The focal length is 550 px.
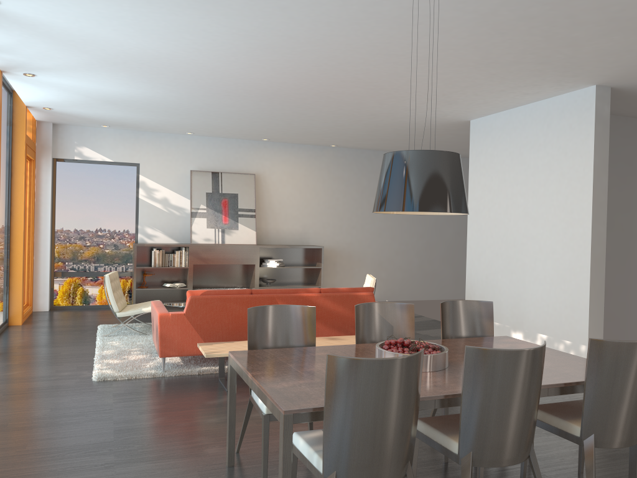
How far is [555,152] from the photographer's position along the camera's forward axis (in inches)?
259

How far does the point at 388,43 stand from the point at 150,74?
2.77 metres

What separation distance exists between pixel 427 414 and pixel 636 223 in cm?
506

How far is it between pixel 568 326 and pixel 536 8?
12.4 feet

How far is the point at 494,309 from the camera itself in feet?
24.8

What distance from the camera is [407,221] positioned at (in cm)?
1177

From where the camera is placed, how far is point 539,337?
6768 mm

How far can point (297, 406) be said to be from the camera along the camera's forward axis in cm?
244

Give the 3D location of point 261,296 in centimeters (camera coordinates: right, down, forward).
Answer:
(-58, 64, 565)

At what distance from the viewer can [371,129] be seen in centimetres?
905

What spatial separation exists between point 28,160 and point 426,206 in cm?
794

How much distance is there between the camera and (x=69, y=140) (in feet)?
30.9

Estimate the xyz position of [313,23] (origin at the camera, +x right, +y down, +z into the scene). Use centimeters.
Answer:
(-4, -170, 445)

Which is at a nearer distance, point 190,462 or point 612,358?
point 612,358

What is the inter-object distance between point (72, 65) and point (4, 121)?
2.33m

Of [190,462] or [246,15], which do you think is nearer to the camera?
[190,462]

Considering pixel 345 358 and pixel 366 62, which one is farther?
pixel 366 62

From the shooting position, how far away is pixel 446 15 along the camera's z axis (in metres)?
4.22

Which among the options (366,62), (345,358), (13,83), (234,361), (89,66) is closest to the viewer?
(345,358)

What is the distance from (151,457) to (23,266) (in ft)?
18.2

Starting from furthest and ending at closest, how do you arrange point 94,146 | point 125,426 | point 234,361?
point 94,146 → point 125,426 → point 234,361

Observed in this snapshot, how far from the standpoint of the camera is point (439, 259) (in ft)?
39.6

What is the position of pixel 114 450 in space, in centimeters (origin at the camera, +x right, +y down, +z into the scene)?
(-134, 143, 364)
